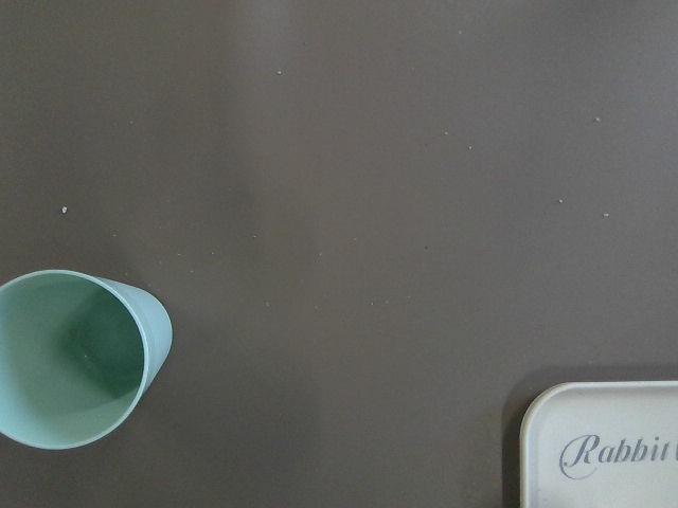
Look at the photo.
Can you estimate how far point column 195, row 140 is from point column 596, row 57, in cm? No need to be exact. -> 26
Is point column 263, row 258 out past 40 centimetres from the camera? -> No
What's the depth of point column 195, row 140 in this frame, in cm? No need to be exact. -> 30
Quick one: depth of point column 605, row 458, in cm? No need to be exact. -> 31
